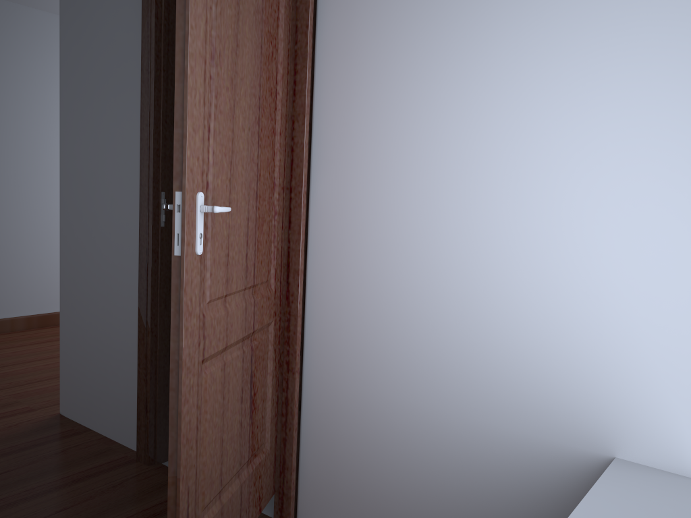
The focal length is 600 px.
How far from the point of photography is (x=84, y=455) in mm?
2523

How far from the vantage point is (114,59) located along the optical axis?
2542mm

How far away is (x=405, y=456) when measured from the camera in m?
1.75

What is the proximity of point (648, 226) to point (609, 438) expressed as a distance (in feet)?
1.64

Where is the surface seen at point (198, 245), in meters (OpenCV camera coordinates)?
(-0.32, -0.03, 1.32)

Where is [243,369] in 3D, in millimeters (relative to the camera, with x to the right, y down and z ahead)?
(-284, 306, 1661)

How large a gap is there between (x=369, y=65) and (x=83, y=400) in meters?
2.10

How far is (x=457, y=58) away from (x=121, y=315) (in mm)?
1803

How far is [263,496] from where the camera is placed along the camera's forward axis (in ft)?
6.21

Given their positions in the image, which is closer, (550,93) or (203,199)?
(203,199)

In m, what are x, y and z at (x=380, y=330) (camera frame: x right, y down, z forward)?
(0.10, 0.21, 1.78)

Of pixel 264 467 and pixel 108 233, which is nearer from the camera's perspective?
pixel 264 467

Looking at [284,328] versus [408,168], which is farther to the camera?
[284,328]

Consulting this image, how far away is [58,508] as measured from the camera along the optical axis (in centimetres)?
210

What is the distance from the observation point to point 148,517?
2063 millimetres

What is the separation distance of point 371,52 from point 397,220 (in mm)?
499

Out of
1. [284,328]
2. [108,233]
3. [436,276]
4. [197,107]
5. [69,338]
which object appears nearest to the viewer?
[197,107]

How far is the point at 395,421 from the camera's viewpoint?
176cm

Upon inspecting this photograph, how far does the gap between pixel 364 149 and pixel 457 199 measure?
1.14ft

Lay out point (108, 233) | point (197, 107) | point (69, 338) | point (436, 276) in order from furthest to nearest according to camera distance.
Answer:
point (69, 338) → point (108, 233) → point (436, 276) → point (197, 107)

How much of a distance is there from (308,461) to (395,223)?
2.80ft

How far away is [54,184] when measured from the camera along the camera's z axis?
479 cm

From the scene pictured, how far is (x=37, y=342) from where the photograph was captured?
14.2 ft
